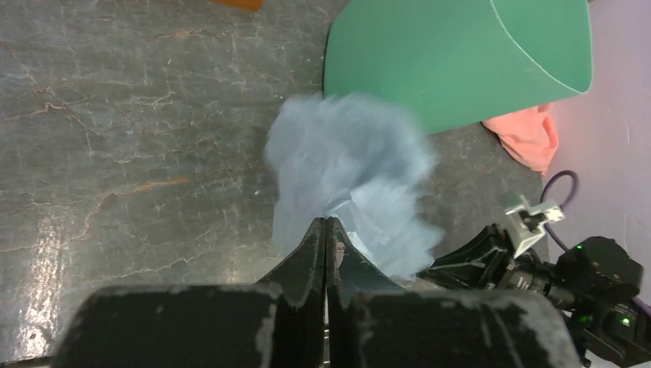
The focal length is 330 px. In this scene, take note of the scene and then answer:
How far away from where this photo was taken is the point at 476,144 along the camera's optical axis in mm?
672

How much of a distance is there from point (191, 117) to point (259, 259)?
17.9 cm

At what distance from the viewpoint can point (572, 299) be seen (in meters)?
0.416

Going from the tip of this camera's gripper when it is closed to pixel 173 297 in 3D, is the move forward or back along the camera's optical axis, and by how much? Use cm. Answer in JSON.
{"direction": "back", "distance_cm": 11.6}

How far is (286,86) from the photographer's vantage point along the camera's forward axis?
0.444 m

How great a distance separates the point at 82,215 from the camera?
0.303 meters

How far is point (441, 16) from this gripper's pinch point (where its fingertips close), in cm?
25.3

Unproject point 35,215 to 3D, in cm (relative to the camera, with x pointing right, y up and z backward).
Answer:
(-25.6, -2.6, -28.5)

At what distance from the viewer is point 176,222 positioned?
1.133ft

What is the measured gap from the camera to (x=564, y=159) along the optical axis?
2.649ft

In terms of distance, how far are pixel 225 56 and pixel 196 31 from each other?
0.040 metres

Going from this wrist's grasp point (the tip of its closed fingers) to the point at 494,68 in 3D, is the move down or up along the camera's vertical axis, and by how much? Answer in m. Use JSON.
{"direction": "up", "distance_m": 0.123}

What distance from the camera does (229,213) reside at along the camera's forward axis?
1.240 feet

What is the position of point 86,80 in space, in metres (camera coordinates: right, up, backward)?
(-0.238, 0.102, -0.319)

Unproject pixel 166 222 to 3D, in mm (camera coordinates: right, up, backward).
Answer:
(-170, -39, -340)

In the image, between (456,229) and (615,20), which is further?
(615,20)

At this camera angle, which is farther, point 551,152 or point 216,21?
point 551,152

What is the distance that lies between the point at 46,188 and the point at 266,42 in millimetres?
292

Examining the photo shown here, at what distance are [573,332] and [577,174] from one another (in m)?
0.504

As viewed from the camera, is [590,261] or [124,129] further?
[590,261]

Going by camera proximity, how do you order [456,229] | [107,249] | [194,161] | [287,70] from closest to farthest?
[107,249]
[194,161]
[287,70]
[456,229]

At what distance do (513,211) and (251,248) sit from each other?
0.319 metres

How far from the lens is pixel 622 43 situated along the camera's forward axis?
0.740m

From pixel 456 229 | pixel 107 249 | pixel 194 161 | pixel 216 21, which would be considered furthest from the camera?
pixel 456 229

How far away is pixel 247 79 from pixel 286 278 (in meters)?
0.377

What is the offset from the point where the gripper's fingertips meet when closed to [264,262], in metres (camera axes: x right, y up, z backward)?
(-0.076, -0.073, -0.242)

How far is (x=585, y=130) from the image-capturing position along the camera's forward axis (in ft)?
2.555
